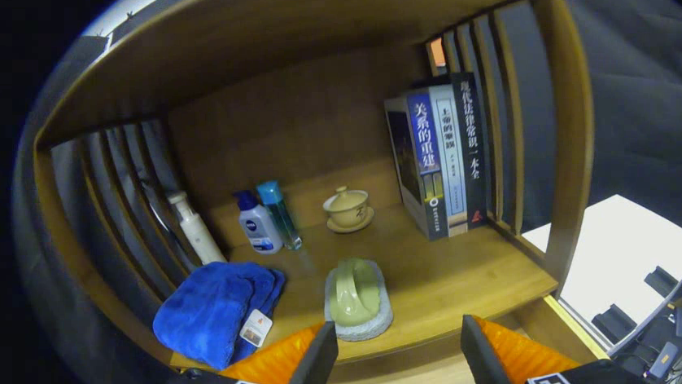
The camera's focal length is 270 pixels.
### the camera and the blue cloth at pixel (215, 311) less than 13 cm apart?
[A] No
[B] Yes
[A]

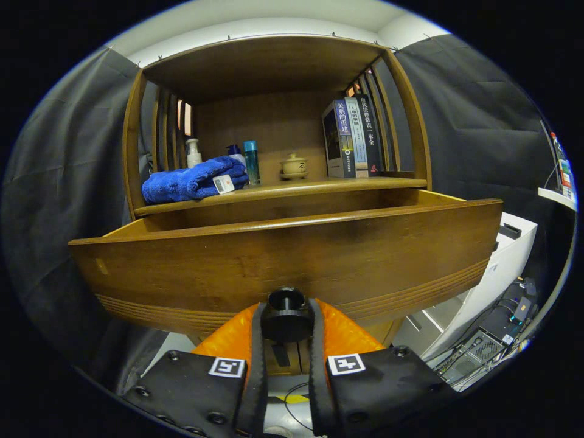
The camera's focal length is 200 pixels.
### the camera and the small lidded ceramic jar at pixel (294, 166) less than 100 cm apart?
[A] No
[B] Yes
[B]

